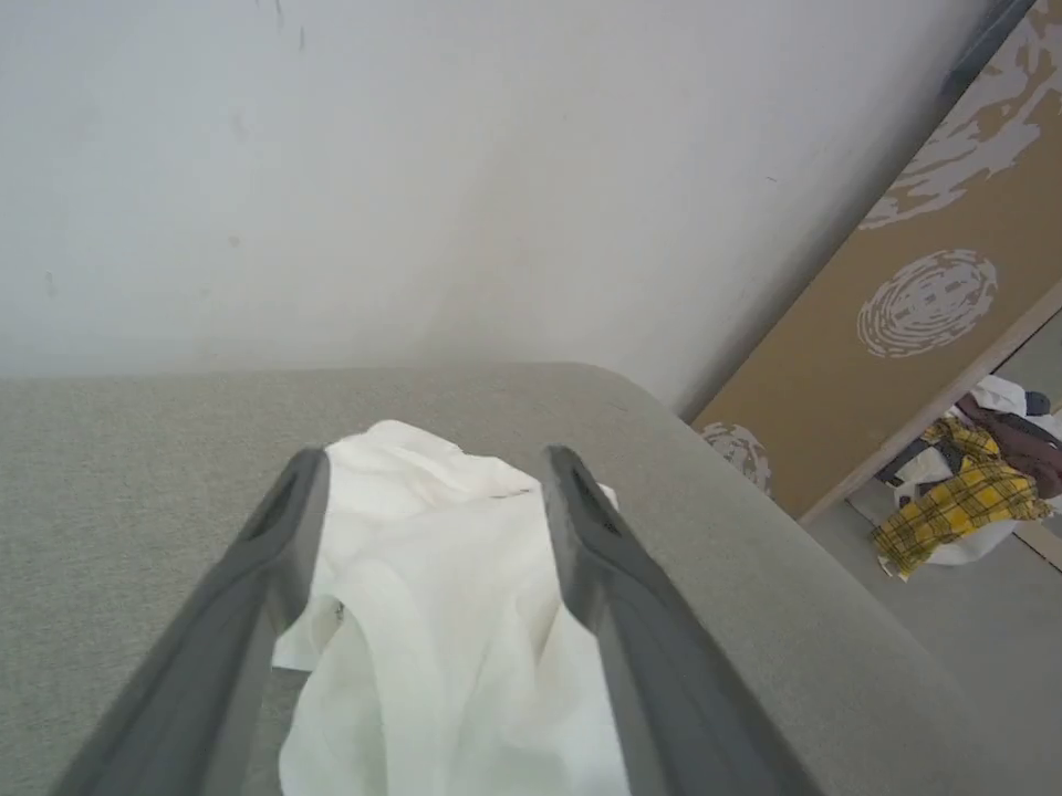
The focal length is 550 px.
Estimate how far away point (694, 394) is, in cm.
107.1
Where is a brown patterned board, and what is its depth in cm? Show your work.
Position in the image: (944, 287)
Edges: (889, 188), (1047, 317)
Apparent span = sqrt((1047 - 889)^2 + (317 - 188)^2) = 204 px
Physical span ≈ 26.0 cm
Distance from the camera = focal length * physical span / apparent span = 550 * 26.0 / 204 = 70.1 cm
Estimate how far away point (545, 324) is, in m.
0.694
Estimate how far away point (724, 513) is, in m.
0.447
